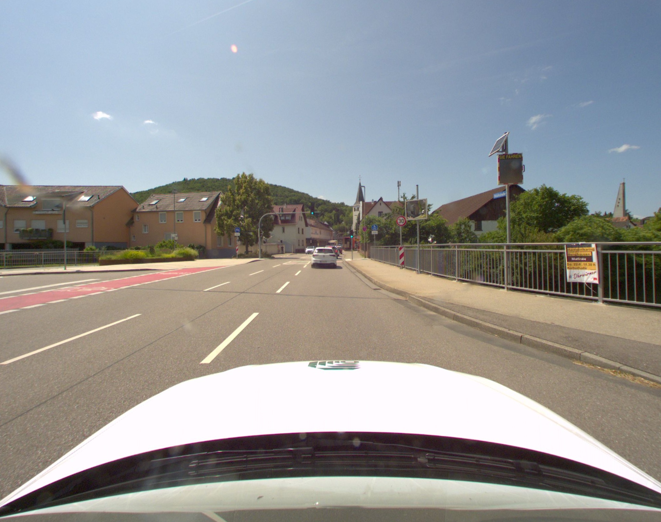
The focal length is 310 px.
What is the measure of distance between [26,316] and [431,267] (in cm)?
1278

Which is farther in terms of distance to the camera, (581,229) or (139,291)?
(581,229)

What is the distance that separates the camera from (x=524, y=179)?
27.1 feet

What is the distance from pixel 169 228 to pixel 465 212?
42.5 metres

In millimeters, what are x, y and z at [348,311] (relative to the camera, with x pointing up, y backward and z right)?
(-1133, -7184, 414)

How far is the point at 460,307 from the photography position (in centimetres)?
674

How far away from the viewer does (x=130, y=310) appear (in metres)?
7.62

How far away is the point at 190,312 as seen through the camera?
722 cm

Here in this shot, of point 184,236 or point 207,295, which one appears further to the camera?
point 184,236

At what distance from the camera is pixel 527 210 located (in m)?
30.2

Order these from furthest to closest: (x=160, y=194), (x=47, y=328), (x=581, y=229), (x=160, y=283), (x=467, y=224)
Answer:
1. (x=160, y=194)
2. (x=467, y=224)
3. (x=581, y=229)
4. (x=160, y=283)
5. (x=47, y=328)

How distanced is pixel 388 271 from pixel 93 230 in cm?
4057

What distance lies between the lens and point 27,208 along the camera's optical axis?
37.9m

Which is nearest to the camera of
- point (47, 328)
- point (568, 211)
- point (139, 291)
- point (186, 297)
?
point (47, 328)

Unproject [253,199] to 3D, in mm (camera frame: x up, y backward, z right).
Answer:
(7487, -37888, -9435)

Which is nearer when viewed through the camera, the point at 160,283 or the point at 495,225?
the point at 160,283

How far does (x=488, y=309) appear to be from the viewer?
21.1 ft

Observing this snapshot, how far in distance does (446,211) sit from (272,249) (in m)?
33.0

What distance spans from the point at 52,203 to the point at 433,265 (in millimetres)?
47427

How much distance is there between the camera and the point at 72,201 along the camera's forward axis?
129 ft

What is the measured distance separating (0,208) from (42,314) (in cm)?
4719

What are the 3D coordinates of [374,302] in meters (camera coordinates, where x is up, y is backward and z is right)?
(-1.05, -8.15, 1.14)

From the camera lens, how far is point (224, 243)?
4498 centimetres
